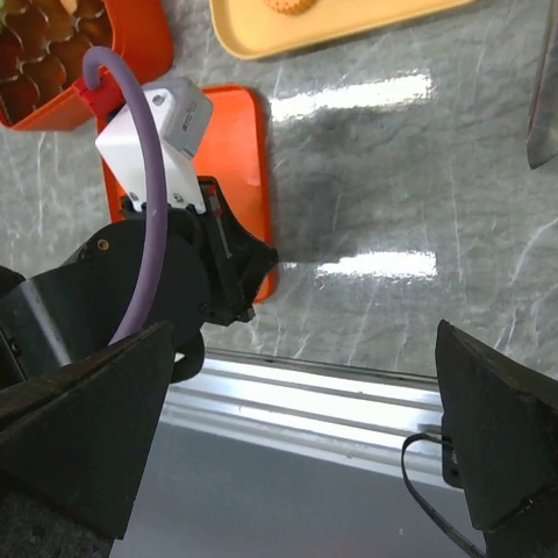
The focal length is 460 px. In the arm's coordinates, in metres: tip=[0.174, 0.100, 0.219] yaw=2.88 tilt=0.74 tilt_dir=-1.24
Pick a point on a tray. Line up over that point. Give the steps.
Tray: at (254, 31)
Where the gripper would land: (447, 230)
Gap right in the image ≈ -0.157 m
Gap up in the image ≈ 0.145 m
Image right, in the arm's axes = (cos(yaw), sin(yaw)) = (cos(2.88), sin(2.88)) = (-0.966, 0.259)
Image up, in the arm's axes = (-sin(yaw), cos(yaw)) = (-0.259, -0.966)
Move = gap right × image right + gap up × image up = -0.157 × (-0.966, 0.259) + 0.145 × (-0.259, -0.966) = (0.114, -0.181) m
Target = tip + move = (0.174, 0.100) + (0.114, -0.181) = (0.288, -0.081) m
Distance to move = √(0.114² + (-0.181)²) = 0.214 m
Already lined up (within 0.02 m)? 0.214 ≥ 0.02, so no
